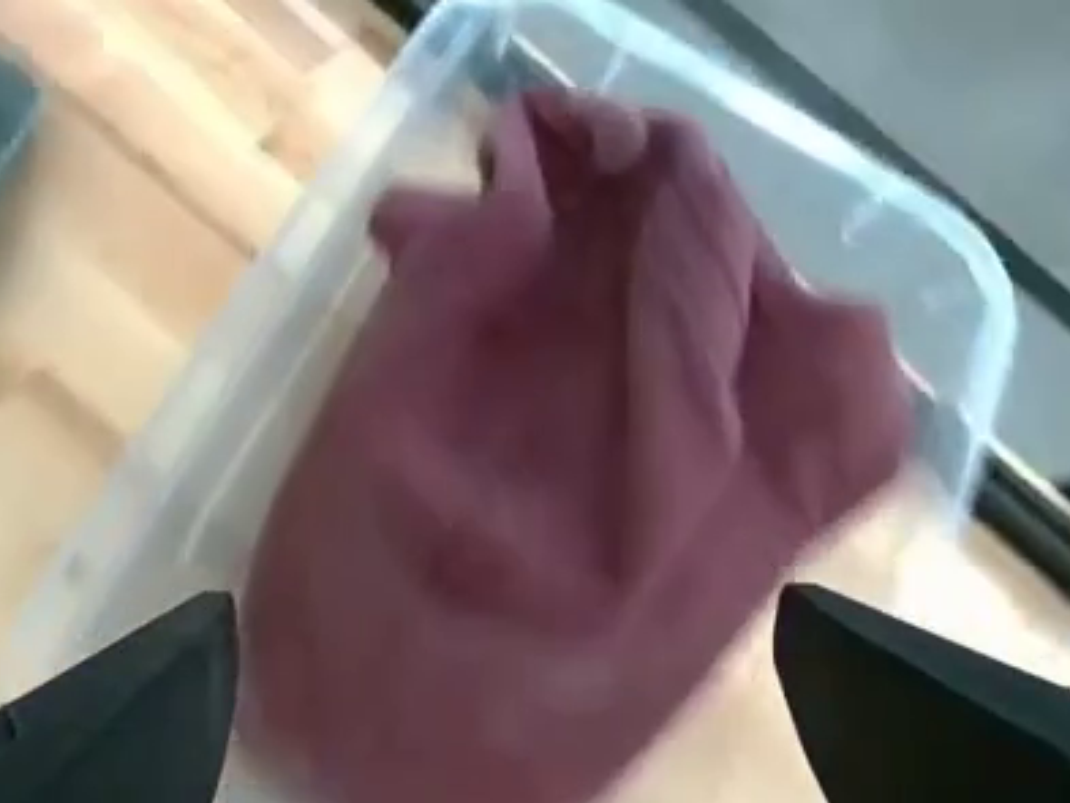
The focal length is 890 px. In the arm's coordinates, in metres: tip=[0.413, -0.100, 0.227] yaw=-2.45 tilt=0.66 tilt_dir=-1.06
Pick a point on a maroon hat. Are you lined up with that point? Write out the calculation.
Maroon hat: at (570, 518)
Spot straight below the gripper: (414, 694)
Error right in the picture ≈ 0.042 m
Error up in the picture ≈ 0.047 m
Picture right, in the arm's axes = (cos(yaw), sin(yaw)) = (cos(-2.45), sin(-2.45)) = (-0.770, -0.638)
Picture up, in the arm's axes = (-sin(yaw), cos(yaw)) = (0.638, -0.770)
Move = error right × picture right + error up × picture up = 0.042 × (-0.770, -0.638) + 0.047 × (0.638, -0.770) = (-0.002, -0.063) m
Target = tip + move = (0.413, -0.100) + (-0.002, -0.063) = (0.411, -0.163) m
Length of the move = √((-0.002)² + (-0.063)²) = 0.063 m
Lined up (within 0.02 m)? 0.063 ≥ 0.02, so no
